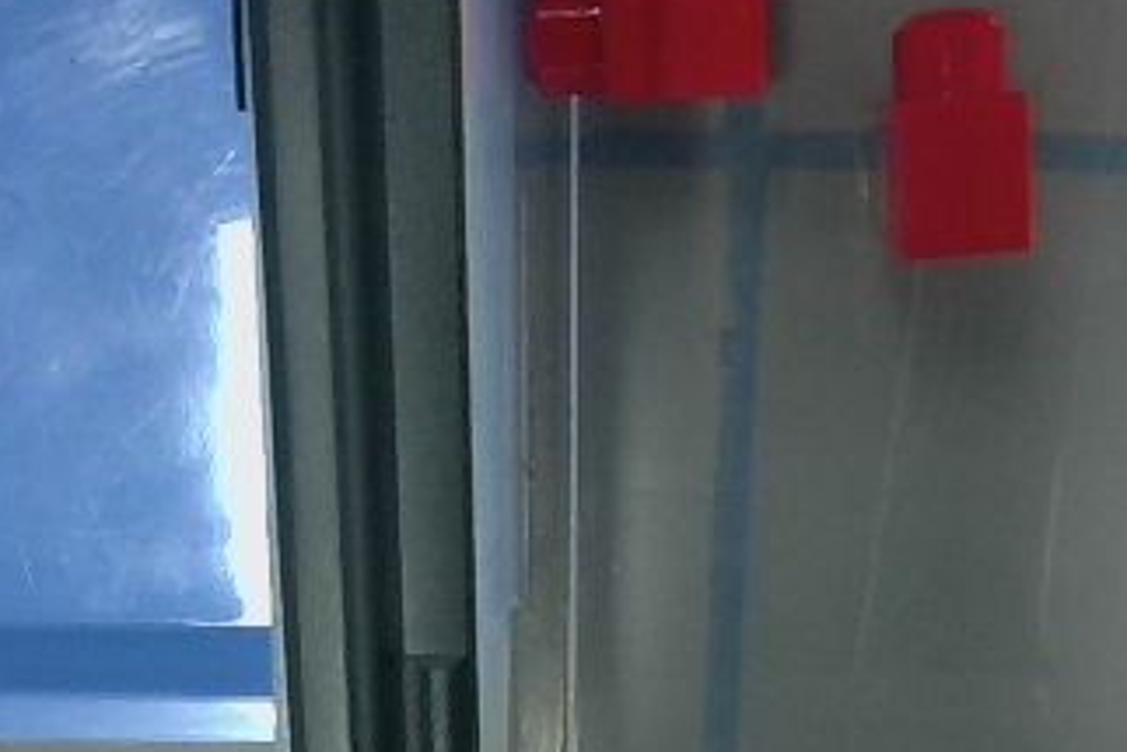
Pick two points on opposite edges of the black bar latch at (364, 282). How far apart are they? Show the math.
Actual size ≈ 3.2 cm
Opposite edges: (264, 286), (464, 280)
Size in the image = √((464 − 264)² + (286 − 280)²) = 200 px
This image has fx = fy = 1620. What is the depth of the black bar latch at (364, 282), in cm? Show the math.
Depth = focal length × actual size ÷ size in the image = 1620 × 3.2 ÷ 200 = 25.9 cm
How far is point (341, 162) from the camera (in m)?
0.252
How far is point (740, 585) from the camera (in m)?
0.446
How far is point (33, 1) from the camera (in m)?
0.415
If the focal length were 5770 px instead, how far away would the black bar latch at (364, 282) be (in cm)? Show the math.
Depth = focal length × actual size ÷ size in the image = 5770 × 3.2 ÷ 200 = 92.3 cm
